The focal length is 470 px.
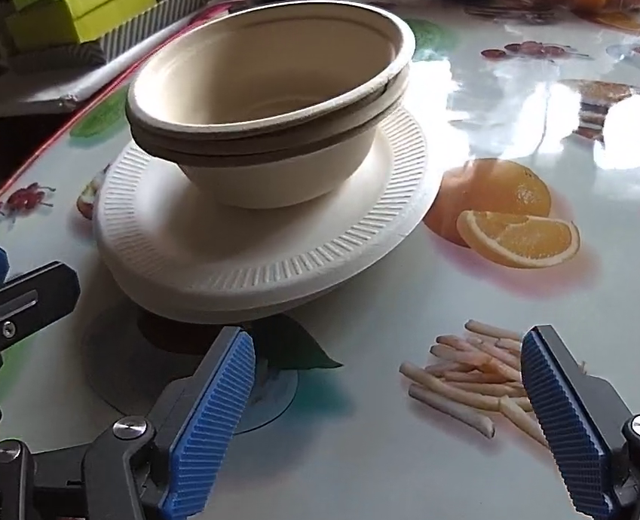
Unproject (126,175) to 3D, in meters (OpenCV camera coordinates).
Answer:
(-0.105, -0.043, 0.232)

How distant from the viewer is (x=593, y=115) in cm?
23.8

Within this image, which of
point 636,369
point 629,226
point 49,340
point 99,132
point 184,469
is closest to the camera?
point 184,469

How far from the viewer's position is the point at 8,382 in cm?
19.1

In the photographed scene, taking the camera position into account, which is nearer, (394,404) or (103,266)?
(394,404)

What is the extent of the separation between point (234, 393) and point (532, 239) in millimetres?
143

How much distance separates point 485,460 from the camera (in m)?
0.131

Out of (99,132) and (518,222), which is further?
(99,132)

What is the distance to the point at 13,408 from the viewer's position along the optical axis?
0.180 m

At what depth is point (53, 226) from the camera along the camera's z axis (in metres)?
0.273

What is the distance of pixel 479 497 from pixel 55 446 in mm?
165

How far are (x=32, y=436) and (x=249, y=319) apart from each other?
0.390ft

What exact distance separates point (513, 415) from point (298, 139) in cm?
11.8

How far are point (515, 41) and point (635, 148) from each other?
16.8 cm

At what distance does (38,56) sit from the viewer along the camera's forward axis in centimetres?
57.5

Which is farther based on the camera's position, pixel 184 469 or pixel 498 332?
pixel 498 332

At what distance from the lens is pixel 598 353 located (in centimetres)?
14.4

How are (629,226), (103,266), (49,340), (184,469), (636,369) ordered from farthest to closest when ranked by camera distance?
1. (103,266)
2. (49,340)
3. (629,226)
4. (636,369)
5. (184,469)

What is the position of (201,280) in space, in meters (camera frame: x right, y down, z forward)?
(-0.046, 0.009, 0.177)

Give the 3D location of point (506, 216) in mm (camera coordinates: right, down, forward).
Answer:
(84, -19, 199)

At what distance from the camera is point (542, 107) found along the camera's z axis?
0.831ft

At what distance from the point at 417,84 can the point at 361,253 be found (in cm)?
18.0

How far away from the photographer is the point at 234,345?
0.371 feet
